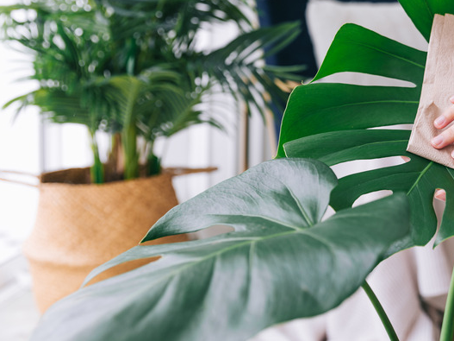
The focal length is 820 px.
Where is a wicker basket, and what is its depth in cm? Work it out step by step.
Location: (90, 227)
Endpoints: (30, 267), (171, 173)
Span in pixels = √((171 - 30)² + (267 - 173)²) = 169 px
Physical span ≈ 34.8 cm
Distance from the camera = focal length × physical span / span in pixels = 820 × 34.8 / 169 = 168.9 cm
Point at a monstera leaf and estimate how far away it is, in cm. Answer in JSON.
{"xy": [382, 106], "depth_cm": 91.9}
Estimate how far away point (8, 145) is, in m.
2.089
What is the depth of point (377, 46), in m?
0.914
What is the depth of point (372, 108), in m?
0.917
